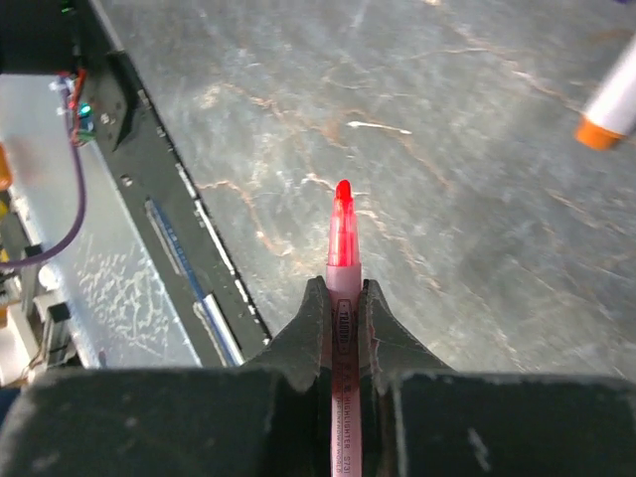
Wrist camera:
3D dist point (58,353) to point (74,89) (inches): 23.1
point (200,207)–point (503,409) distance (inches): 12.0
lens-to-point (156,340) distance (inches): 17.8
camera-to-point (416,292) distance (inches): 7.6
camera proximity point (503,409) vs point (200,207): point (503,409)
